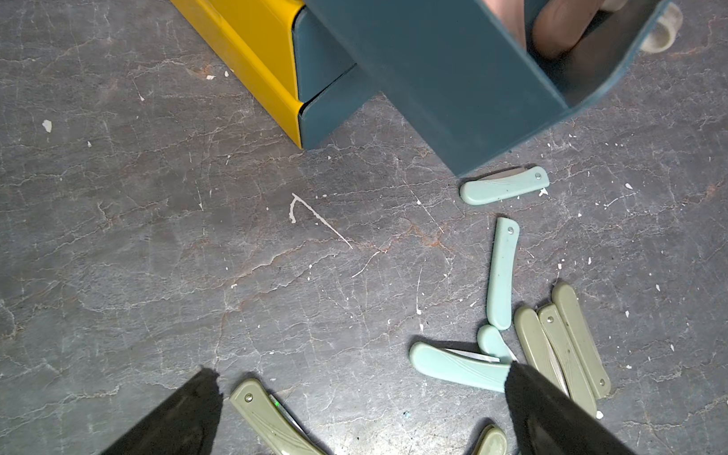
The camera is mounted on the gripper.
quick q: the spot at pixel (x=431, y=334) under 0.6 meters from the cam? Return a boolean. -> True
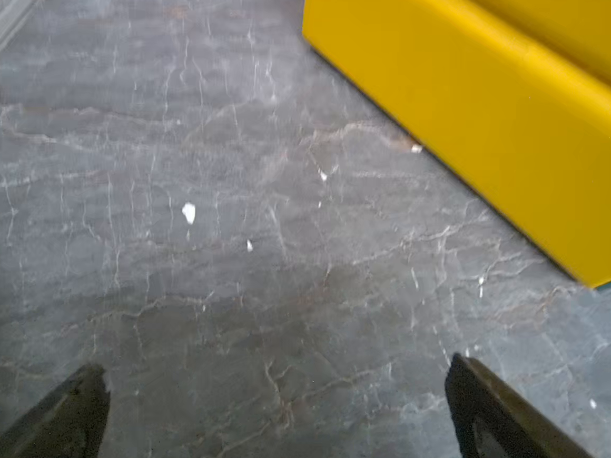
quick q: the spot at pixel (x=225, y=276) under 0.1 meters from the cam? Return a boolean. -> False
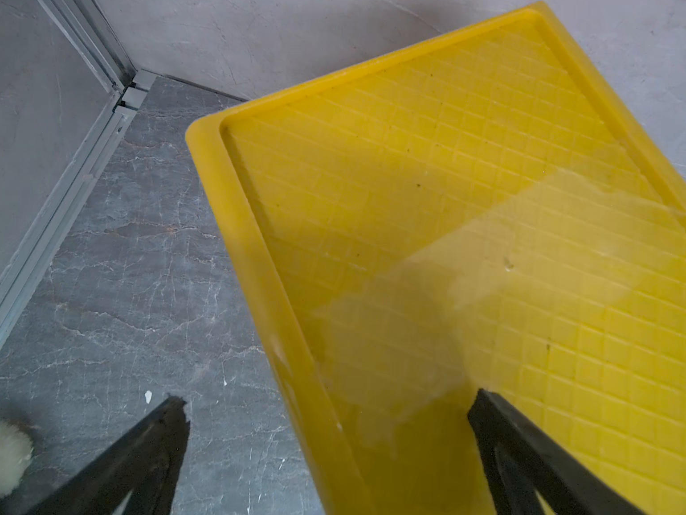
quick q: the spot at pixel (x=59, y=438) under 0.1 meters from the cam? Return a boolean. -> False
